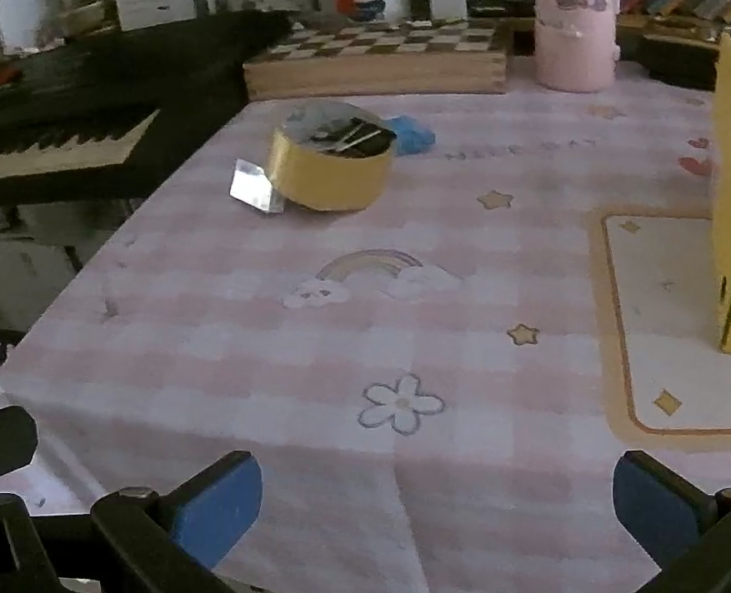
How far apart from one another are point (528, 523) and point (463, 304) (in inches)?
4.99

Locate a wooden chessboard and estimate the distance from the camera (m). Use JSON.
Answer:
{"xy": [378, 54], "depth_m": 0.603}

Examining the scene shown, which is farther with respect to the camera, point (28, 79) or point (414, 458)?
point (28, 79)

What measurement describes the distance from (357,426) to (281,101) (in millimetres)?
466

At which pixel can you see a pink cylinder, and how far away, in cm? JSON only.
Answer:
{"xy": [578, 12], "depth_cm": 53.1}

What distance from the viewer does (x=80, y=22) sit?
3.147 ft

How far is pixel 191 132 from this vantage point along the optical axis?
23.43 inches

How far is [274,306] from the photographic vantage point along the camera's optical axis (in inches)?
14.38

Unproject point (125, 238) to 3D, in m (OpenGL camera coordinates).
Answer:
(-0.189, 0.045, -0.462)

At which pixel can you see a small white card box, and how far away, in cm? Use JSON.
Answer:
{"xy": [255, 185], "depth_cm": 45.6}

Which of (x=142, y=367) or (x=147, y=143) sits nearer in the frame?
(x=142, y=367)

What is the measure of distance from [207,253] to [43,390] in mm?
148

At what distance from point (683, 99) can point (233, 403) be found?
52.4cm

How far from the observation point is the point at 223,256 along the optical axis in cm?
41.9

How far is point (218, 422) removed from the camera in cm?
29.9

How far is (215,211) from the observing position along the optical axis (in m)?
0.473

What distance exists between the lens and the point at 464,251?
15.07 inches

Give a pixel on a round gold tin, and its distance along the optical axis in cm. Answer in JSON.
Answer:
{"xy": [332, 166], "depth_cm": 40.5}

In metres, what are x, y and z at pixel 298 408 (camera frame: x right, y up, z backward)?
(-0.033, -0.054, -0.299)

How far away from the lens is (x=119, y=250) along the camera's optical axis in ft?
1.472

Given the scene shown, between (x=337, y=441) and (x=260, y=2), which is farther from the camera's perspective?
(x=260, y=2)
